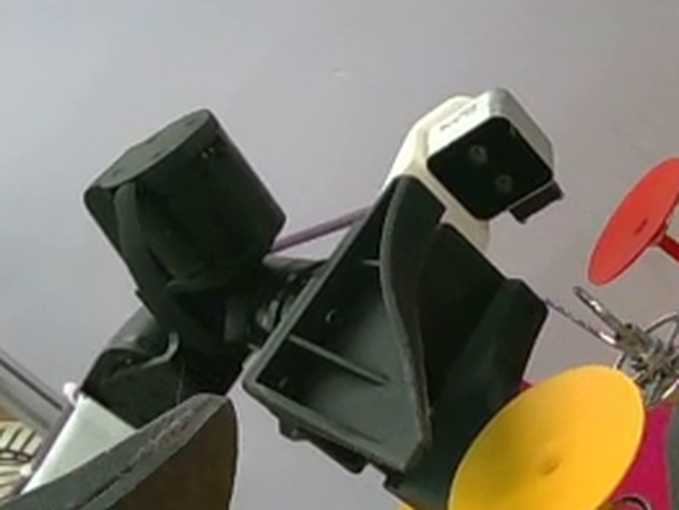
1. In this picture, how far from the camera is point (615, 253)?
The camera is 48.3 cm from point (615, 253).
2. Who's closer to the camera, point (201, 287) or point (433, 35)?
It's point (201, 287).
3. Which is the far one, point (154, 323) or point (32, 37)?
Point (32, 37) is the farther one.
